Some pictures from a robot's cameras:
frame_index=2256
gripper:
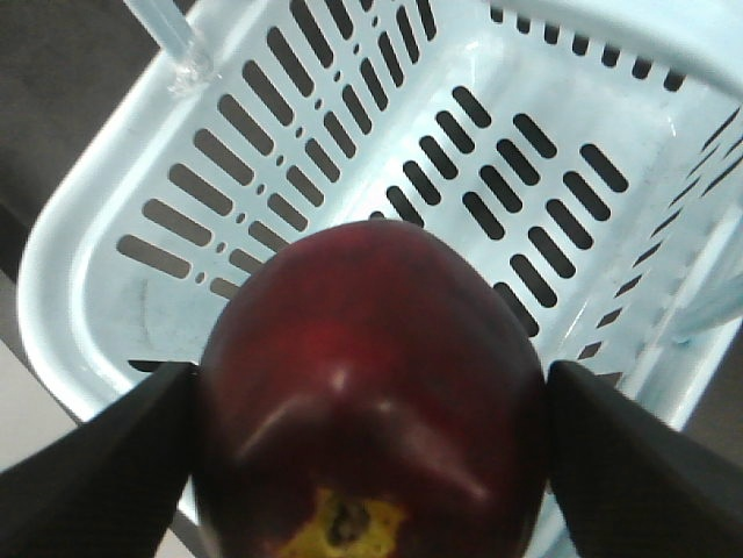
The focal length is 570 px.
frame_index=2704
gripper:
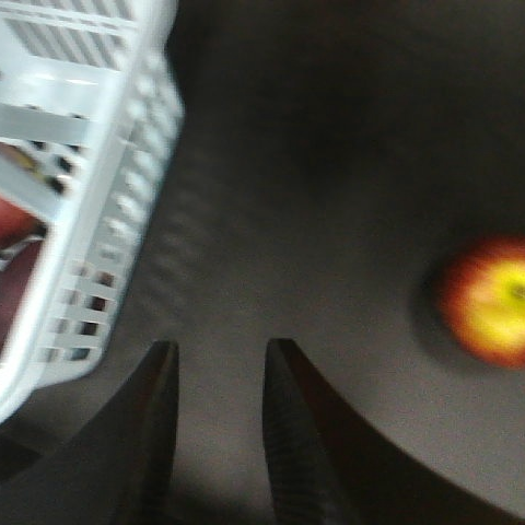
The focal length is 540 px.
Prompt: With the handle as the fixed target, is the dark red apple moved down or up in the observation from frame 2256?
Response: up

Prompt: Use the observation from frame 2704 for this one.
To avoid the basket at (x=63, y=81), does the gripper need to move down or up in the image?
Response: down

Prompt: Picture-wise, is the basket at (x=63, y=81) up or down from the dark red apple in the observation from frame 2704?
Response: up

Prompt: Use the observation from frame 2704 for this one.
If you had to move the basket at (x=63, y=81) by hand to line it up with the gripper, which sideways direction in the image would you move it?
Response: right

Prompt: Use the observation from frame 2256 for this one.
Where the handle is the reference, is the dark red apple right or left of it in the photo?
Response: left

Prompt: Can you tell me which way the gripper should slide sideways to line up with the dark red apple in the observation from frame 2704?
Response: left

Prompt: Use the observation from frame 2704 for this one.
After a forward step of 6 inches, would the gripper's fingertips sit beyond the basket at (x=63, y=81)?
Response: No.

